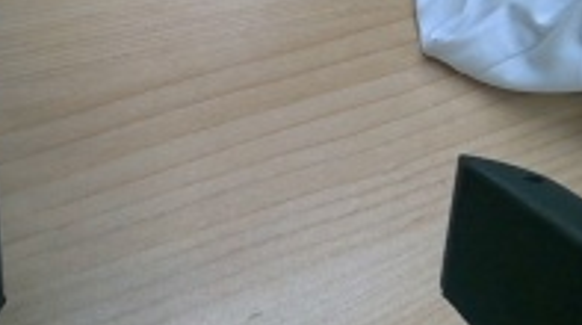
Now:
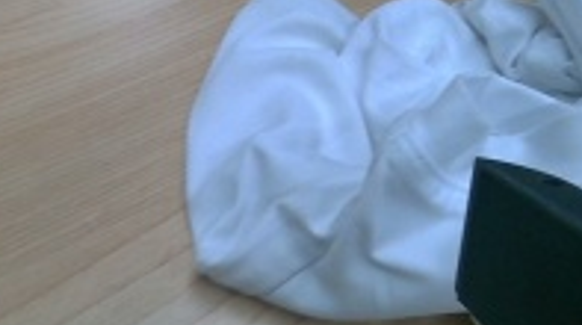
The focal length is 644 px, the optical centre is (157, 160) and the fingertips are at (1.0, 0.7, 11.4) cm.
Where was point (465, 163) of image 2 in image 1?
out of view
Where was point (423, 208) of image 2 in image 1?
out of view
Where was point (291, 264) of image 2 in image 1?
[508, 49]
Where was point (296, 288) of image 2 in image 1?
[509, 67]
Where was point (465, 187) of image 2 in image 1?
out of view
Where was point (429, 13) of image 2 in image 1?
out of view
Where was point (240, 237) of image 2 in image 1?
[468, 29]
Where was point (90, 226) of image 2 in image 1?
[341, 12]
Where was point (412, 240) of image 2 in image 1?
out of view
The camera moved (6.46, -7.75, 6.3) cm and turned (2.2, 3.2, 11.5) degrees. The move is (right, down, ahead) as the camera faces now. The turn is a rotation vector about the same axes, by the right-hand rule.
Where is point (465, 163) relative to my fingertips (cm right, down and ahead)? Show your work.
Match in image 1: out of view, so can't triangulate
Depth by eye ≈ 14.2 cm
Right of the camera = (x - centre x) * depth / focal length = (465 - 157) * 14.2 / 644 = 6.8 cm
Down from the camera = (y - centre y) * depth / focal length = (163 - 160) * 14.2 / 644 = 0.1 cm
From the fingertips = (right, down, depth) - fingertips = (6.8, 0.1, 14.2) - (1.0, 0.7, 11.4) = (5.8, -0.6, 2.8) cm
Would the fingertips close on that exact spot? no
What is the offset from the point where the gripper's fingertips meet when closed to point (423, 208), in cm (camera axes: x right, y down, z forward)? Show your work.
Match in image 1: out of view, so can't triangulate
Depth by eye ≈ 14.1 cm
Right of the camera = (x - centre x) * depth / focal length = (423 - 157) * 14.1 / 644 = 5.8 cm
Down from the camera = (y - centre y) * depth / focal length = (208 - 160) * 14.1 / 644 = 1.1 cm
From the fingertips = (right, down, depth) - fingertips = (5.8, 1.1, 14.1) - (1.0, 0.7, 11.4) = (4.8, 0.4, 2.7) cm
Would the fingertips close on that exact spot? no
